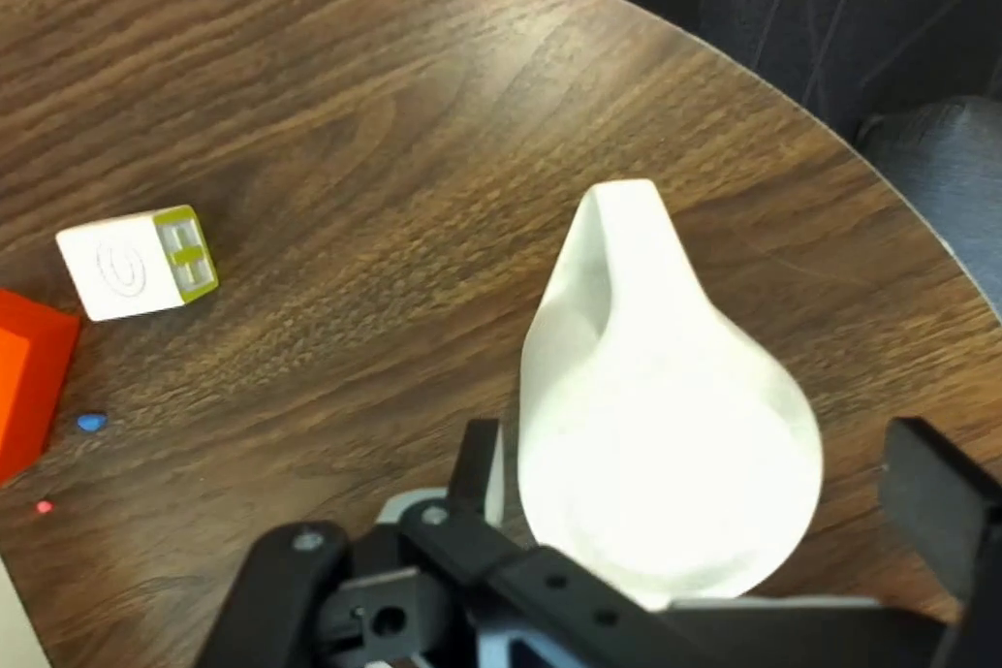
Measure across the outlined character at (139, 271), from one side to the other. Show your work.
Real span ≈ 3.1 cm
Edges: (127, 215), (148, 312)
Apparent span = √((148 − 127)² + (312 − 215)²) = 99 px
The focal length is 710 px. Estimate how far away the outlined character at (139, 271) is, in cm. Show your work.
Depth = focal length × real span / apparent span = 710 × 3.1 / 99 = 22.2 cm
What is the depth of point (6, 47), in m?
0.24
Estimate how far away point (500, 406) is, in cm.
28.4
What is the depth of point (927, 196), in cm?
101.8
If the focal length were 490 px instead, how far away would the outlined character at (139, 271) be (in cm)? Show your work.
Depth = focal length × real span / apparent span = 490 × 3.1 / 99 = 15.3 cm
